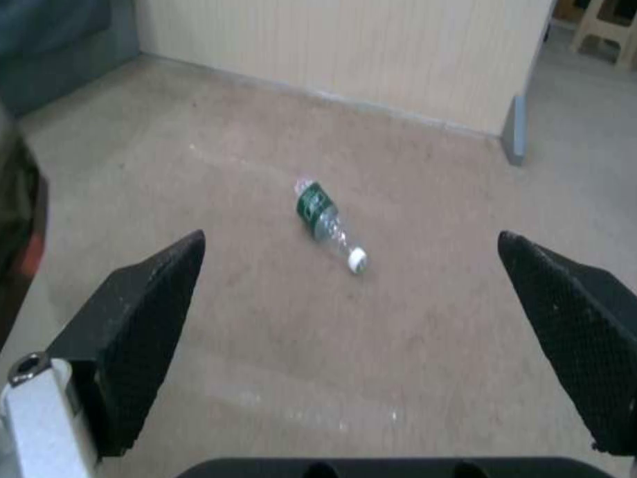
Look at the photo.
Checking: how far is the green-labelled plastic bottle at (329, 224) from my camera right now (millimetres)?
584 millimetres

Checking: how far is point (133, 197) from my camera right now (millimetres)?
651 millimetres

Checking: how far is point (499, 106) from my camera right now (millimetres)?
1057 millimetres

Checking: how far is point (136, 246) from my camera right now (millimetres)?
567 millimetres

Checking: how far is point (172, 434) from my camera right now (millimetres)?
369 millimetres

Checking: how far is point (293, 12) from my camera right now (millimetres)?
1048 millimetres

